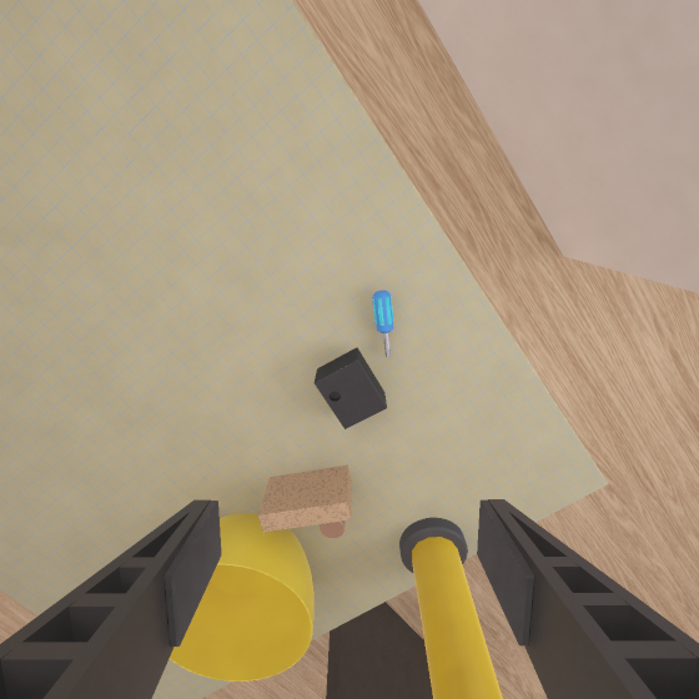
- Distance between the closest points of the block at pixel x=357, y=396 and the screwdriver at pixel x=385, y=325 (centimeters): 2.3 cm
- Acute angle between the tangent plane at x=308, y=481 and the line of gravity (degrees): 0°
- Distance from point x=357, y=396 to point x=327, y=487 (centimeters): 12.7 cm
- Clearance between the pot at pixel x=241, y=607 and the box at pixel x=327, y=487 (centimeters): 2.0 cm
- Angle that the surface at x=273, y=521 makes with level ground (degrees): 1°
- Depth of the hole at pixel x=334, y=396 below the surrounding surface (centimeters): 0.6 cm
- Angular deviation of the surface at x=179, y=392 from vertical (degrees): 90°
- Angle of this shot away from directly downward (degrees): 20°
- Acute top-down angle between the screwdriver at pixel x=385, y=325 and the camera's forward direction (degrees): 9°
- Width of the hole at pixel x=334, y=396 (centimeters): 1.2 cm
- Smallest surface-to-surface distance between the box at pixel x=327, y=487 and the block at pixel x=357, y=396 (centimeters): 7.6 cm
